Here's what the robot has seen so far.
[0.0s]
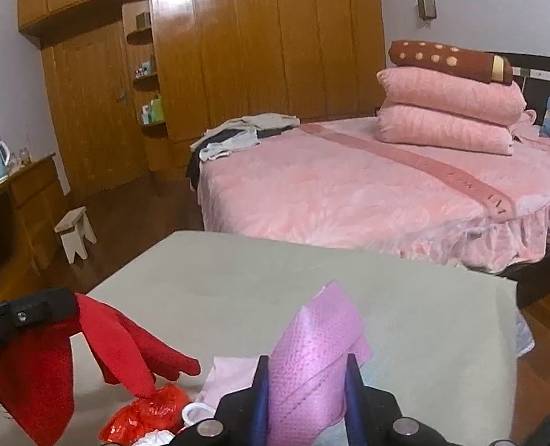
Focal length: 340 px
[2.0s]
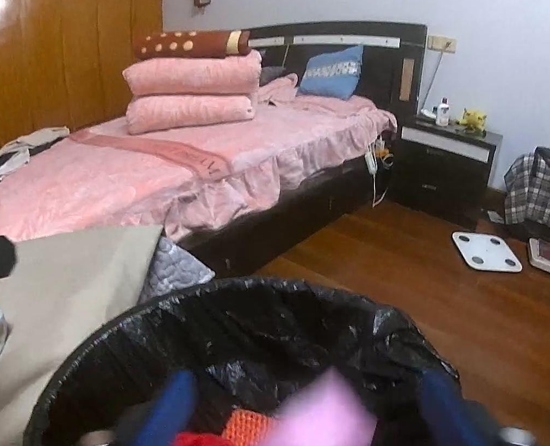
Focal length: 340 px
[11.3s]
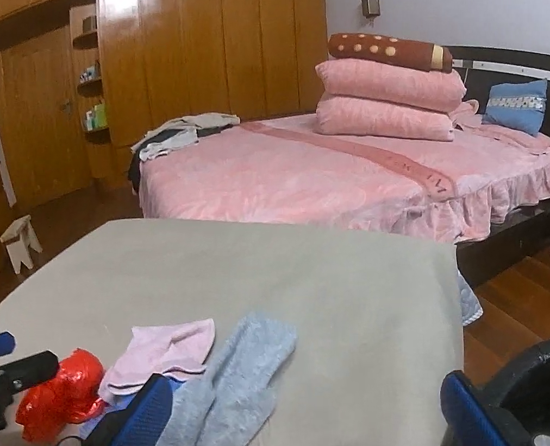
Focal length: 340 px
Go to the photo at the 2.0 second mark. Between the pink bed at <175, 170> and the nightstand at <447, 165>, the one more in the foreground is the pink bed.
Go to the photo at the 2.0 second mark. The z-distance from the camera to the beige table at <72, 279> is 38.8 cm.
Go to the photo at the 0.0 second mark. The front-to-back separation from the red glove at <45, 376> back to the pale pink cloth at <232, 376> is 12.6 cm.
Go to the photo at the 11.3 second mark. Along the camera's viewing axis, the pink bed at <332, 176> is 85.8 cm out.
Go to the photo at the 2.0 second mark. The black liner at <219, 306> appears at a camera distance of 33.2 cm.
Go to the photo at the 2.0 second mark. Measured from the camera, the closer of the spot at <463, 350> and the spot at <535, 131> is the spot at <463, 350>.
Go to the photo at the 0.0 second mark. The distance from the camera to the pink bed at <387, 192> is 83.5 cm.
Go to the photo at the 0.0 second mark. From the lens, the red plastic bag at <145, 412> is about 22.3 cm away.
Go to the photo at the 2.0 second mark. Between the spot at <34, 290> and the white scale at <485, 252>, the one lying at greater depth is the white scale at <485, 252>.
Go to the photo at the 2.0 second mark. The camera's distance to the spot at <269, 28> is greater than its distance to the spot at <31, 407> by 205.7 cm.
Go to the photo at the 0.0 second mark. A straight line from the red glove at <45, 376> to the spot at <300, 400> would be 15.6 cm long.
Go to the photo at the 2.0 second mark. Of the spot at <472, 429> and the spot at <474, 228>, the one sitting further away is the spot at <474, 228>.
